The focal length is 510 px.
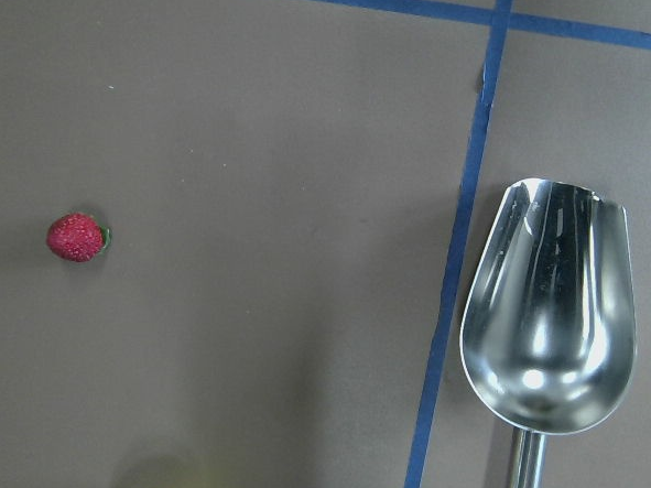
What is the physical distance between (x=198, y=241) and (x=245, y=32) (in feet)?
0.46

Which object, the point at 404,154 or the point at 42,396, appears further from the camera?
the point at 42,396

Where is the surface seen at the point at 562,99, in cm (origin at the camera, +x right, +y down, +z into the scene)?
(14.8, -9.0, 31.6)

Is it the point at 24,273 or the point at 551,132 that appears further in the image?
the point at 24,273

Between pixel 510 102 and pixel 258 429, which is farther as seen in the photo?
pixel 258 429

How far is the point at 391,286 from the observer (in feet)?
1.08

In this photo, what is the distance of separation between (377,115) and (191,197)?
0.13 metres

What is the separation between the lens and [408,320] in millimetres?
330

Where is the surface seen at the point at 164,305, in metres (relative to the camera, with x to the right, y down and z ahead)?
(-0.108, 0.041, 0.343)

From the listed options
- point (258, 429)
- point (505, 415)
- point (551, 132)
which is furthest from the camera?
point (258, 429)

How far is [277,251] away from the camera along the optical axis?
335mm

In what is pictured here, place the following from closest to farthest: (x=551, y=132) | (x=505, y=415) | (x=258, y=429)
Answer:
(x=505, y=415) → (x=551, y=132) → (x=258, y=429)

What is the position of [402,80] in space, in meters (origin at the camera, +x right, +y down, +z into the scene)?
(0.049, -0.103, 0.324)

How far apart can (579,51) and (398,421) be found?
0.26m

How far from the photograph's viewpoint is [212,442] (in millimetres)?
344

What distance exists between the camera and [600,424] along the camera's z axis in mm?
321

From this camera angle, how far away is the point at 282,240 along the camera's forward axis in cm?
33.5

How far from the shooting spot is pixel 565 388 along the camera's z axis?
29.7 centimetres

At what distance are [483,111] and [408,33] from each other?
0.07 metres

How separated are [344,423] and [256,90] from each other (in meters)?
0.23

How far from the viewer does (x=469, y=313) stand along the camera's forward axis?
1.003 ft

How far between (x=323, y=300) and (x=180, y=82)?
171 millimetres

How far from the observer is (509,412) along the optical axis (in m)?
0.29
